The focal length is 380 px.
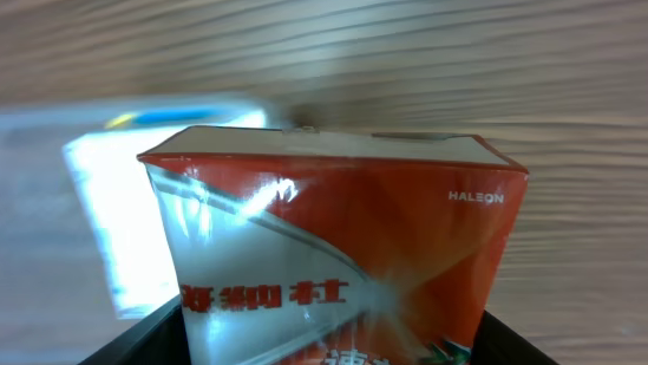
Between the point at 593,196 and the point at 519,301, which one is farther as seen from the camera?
the point at 519,301

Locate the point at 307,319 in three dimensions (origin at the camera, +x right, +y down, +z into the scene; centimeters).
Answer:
(-0.3, 2.4, 6.7)

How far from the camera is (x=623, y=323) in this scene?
0.919 ft

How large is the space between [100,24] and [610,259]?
0.376 metres

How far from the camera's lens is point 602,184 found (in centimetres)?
25.0

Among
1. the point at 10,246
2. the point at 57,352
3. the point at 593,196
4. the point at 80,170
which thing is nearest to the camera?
the point at 593,196

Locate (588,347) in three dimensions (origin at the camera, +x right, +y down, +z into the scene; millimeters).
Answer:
(197, 123, 289)

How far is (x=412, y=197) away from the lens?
0.202 ft

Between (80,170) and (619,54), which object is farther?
(80,170)

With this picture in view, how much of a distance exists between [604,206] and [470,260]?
0.811 ft

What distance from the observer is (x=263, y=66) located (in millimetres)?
243

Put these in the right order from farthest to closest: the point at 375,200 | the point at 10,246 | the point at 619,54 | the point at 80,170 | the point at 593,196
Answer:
the point at 10,246
the point at 80,170
the point at 593,196
the point at 619,54
the point at 375,200

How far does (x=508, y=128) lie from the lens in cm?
24.3

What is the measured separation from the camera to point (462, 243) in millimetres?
65

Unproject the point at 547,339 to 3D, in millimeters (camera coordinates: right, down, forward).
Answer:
(167, 117, 290)

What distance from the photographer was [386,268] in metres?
0.065

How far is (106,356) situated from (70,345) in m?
0.343

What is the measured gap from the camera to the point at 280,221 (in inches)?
2.44

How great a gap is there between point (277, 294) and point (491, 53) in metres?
0.220

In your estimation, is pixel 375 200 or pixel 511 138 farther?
pixel 511 138

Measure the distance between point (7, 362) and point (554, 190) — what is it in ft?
1.552

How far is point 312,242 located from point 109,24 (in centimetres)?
25.1

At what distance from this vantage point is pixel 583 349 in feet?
0.950
